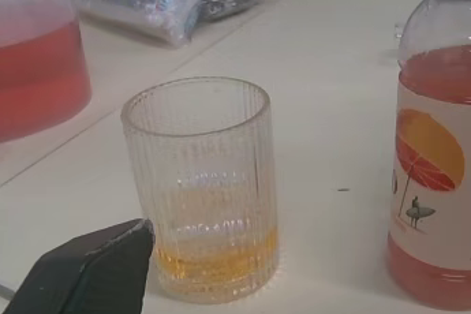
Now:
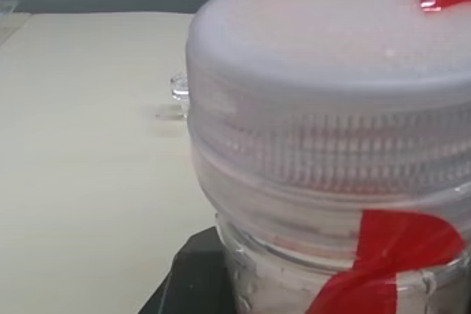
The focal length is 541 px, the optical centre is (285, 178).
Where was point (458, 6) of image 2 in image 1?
out of view
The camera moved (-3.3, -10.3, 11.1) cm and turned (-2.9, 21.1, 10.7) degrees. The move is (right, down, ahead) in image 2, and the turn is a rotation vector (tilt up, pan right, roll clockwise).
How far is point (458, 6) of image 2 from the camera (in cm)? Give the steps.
Same point in image 1: out of view, so can't triangulate
Depth by eye ≈ 6.3 cm
